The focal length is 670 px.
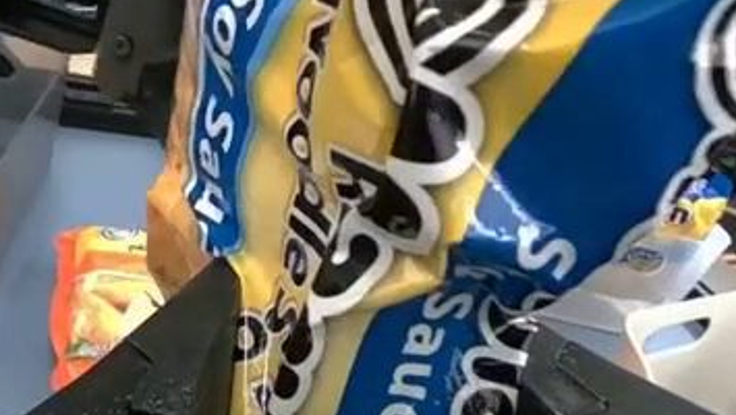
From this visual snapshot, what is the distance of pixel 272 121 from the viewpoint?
0.288 feet

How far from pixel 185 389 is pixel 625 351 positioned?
294mm

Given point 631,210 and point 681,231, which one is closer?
point 631,210

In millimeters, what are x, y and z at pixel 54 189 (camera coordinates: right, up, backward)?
(-212, 12, -439)

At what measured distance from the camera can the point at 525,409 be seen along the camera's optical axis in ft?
0.234

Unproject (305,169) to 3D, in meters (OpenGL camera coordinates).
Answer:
(-0.008, 0.005, -0.081)

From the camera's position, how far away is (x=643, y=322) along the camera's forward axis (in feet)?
1.109

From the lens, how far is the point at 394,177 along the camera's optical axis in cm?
6.8

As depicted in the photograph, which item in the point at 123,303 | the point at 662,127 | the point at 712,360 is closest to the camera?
the point at 662,127

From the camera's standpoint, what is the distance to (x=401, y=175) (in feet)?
0.222

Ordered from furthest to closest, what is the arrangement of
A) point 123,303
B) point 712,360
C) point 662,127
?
point 712,360 > point 123,303 > point 662,127

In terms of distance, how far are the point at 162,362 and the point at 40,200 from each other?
1.327 ft

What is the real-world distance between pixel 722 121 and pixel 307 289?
43 mm

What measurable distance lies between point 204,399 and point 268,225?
0.99 inches

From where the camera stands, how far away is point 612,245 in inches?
2.69

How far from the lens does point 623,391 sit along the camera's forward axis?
7.0cm

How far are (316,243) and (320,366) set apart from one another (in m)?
0.013

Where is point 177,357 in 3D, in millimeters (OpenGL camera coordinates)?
(-20, -16, -71)

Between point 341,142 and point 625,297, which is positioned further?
point 625,297

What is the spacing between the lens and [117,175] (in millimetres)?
479

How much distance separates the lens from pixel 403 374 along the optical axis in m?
0.073

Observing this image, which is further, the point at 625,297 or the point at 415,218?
the point at 625,297

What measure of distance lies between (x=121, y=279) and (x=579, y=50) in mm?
280
